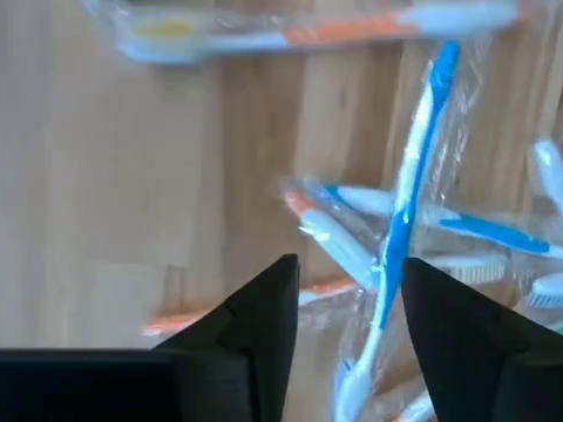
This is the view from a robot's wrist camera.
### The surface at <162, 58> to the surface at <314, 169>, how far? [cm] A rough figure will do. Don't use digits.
eight centimetres

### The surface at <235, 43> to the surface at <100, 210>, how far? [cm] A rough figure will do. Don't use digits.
nine centimetres

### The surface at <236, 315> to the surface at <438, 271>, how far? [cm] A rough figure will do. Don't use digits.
five centimetres

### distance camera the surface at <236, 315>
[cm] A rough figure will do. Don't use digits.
seven centimetres

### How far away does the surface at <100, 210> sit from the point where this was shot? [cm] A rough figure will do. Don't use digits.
eighteen centimetres

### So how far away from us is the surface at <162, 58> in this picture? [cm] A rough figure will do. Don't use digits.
sixteen centimetres

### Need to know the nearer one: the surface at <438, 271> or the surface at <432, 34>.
the surface at <438, 271>

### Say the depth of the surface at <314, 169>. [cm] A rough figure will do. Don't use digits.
eighteen centimetres

